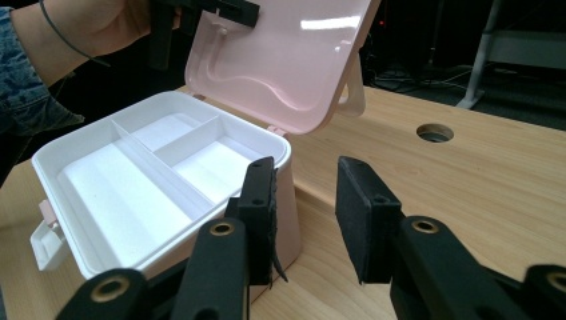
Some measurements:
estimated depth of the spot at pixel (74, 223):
205 mm.
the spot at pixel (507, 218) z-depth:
298 mm.
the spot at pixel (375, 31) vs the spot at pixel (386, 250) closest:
The spot at pixel (386, 250).
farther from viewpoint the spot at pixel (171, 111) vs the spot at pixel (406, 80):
The spot at pixel (406, 80).
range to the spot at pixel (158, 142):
310 mm.
